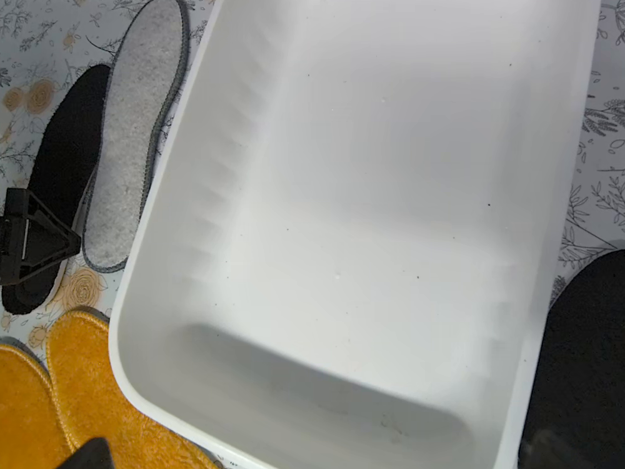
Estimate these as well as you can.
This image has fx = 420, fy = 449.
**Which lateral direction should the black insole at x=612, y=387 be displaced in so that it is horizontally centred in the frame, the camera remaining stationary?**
left

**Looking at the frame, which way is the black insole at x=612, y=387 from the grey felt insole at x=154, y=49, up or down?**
down

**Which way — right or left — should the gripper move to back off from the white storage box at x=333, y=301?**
left

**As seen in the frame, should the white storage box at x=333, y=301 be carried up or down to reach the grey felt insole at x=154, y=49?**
up

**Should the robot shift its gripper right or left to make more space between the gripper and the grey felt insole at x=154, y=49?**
right

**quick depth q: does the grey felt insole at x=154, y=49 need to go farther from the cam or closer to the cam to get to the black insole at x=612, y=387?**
closer

